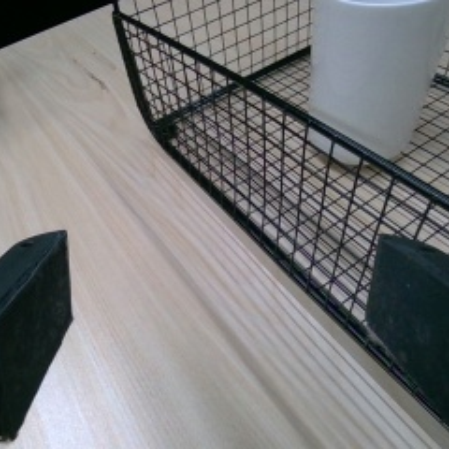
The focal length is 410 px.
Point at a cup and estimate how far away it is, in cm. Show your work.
Position in the image: (373, 64)
Endpoints: (311, 74), (430, 79)
Size in the image = √((430 - 311)² + (79 - 74)²) = 119 px
Physical size ≈ 6.2 cm
Distance = focal length × physical size / size in the image = 410 × 6.2 / 119 = 21.4 cm
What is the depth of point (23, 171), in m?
0.335
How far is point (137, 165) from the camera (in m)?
0.315
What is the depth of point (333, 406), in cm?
18.2
